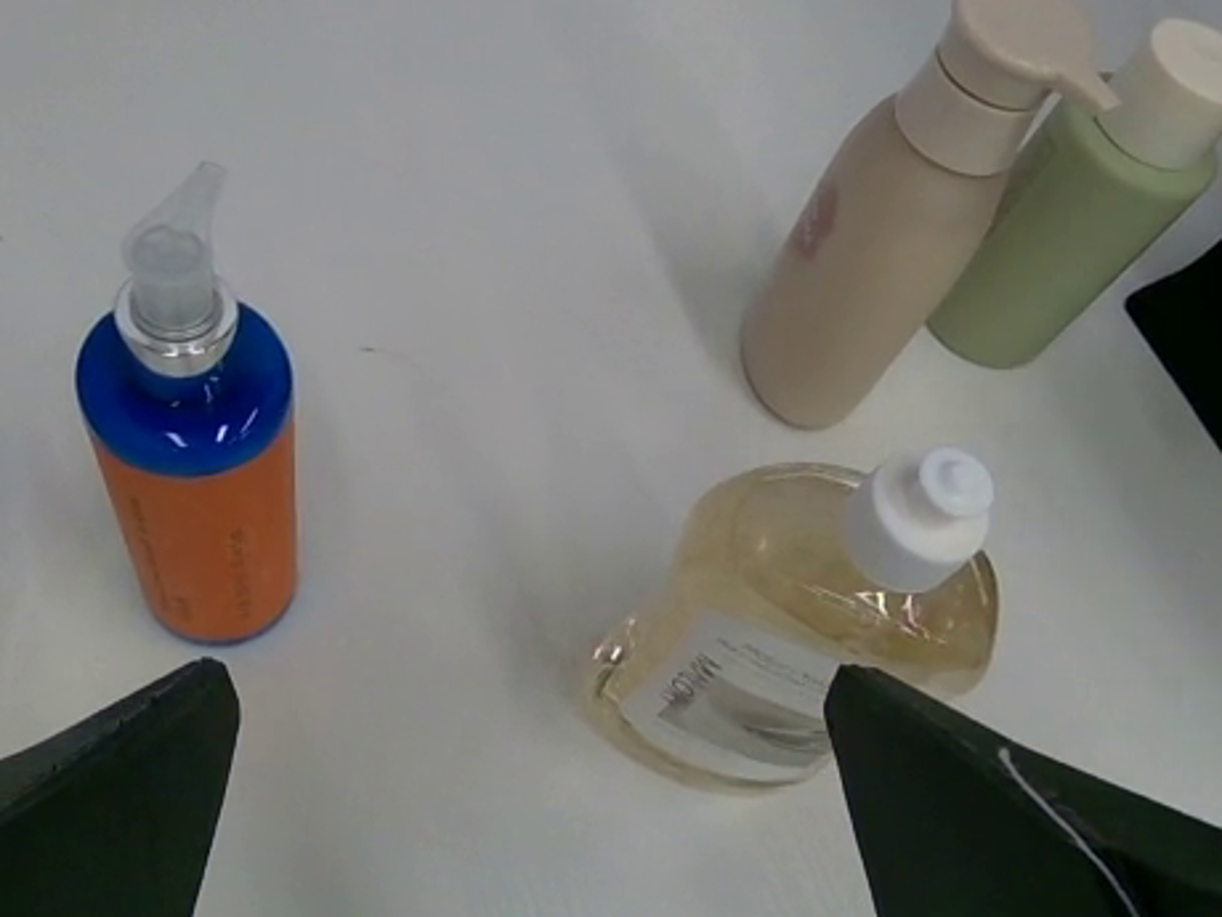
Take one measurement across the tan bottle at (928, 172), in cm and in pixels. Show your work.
Actual size ≈ 18.4 cm
Edge pixels: (749, 381), (1071, 6)
Apparent size = √((1071 − 749)² + (381 − 6)²) = 494 px
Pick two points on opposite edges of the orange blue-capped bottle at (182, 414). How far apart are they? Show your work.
Actual size ≈ 5.2 cm
Edge pixels: (95, 444), (291, 378)
Apparent size = √((291 − 95)² + (444 − 378)²) = 207 px
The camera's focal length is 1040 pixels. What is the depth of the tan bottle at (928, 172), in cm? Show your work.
Distance = focal length × actual size / apparent size = 1040 × 18.4 / 494 = 38.7 cm
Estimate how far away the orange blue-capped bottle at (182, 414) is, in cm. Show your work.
Distance = focal length × actual size / apparent size = 1040 × 5.2 / 207 = 26.1 cm
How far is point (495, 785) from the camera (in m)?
0.373
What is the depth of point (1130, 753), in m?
0.433
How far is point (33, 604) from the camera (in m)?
0.367
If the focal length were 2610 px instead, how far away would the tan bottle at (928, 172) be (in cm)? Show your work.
Distance = focal length × actual size / apparent size = 2610 × 18.4 / 494 = 97.2 cm
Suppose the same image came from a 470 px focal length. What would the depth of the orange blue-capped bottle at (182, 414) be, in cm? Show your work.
Distance = focal length × actual size / apparent size = 470 × 5.2 / 207 = 11.8 cm
